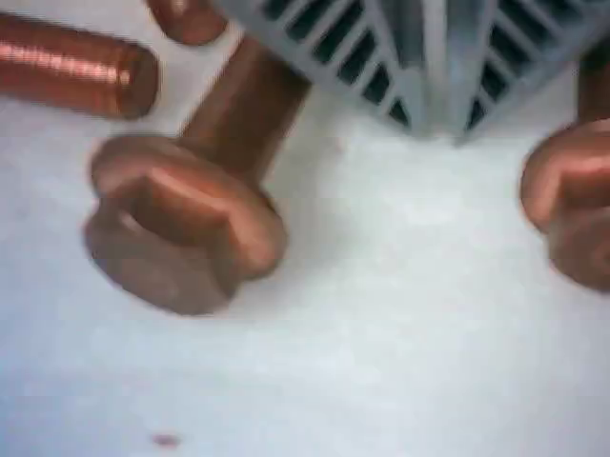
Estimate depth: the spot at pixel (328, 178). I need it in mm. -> about 111 millimeters
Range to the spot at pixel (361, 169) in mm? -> about 111 millimeters
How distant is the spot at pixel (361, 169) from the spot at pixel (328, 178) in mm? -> about 9 millimeters
